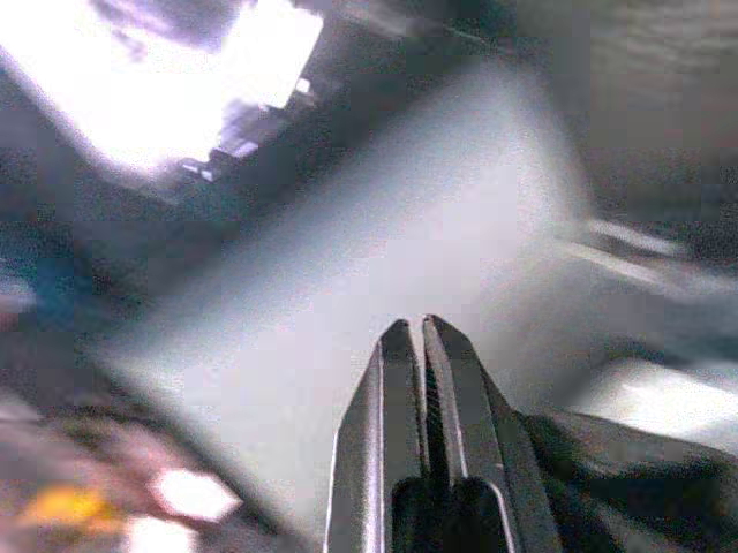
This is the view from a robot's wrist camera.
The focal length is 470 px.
distance from camera to the surface at column 399, row 451 ... 7 centimeters
the surface at column 529, row 532 camera range ... 6 centimeters
the surface at column 426, row 408 distance to camera ... 8 centimeters
depth margin the surface at column 657, row 110 over the surface at column 399, row 338 ... 21 centimeters
depth at the surface at column 487, row 384 ... 8 centimeters
d(the surface at column 399, row 338, the surface at column 529, row 532) ... 4 centimeters
